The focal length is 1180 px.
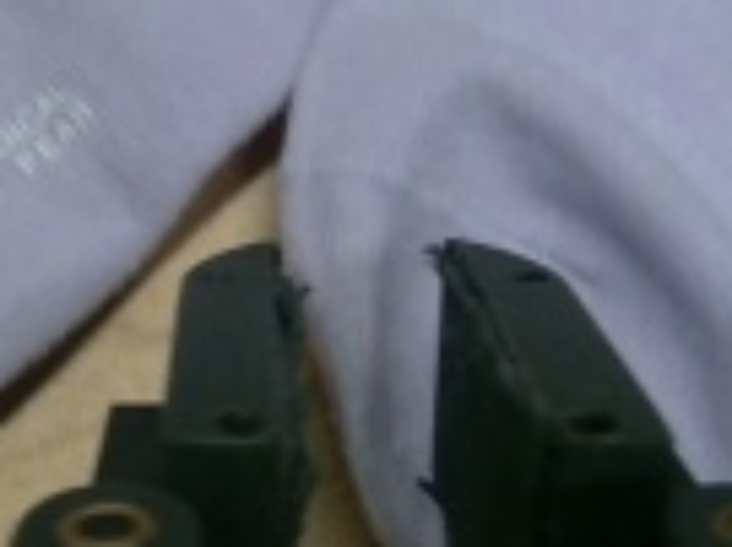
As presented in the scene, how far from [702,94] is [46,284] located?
7.0cm

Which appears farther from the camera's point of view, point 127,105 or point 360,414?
point 127,105

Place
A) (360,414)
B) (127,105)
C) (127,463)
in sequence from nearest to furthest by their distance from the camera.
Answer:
(127,463)
(360,414)
(127,105)

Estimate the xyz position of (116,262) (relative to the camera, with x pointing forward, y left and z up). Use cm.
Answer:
(12.1, 2.6, 0.1)

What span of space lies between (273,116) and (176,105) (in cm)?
1.1

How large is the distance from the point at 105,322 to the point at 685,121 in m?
0.062

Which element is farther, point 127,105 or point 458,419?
point 127,105

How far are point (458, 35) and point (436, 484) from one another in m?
0.044

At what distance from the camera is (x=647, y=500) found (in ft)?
0.248

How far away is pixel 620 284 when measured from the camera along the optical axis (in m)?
0.113

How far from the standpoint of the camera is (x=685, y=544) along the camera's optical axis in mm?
71

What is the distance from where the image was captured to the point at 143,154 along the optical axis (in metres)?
0.126

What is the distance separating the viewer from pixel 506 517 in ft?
0.264

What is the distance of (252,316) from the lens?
0.288 ft

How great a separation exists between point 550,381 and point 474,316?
0.035 ft

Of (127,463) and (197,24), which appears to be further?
(197,24)

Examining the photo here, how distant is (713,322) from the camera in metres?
0.110

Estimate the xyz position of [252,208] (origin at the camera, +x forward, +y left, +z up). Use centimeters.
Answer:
(12.8, 1.3, 0.7)

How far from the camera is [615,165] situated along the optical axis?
112 millimetres

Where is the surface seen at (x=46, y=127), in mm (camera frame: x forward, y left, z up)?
(126, 35, 16)

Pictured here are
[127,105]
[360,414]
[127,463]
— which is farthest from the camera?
[127,105]

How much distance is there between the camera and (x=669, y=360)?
0.110m

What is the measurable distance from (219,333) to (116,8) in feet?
0.200
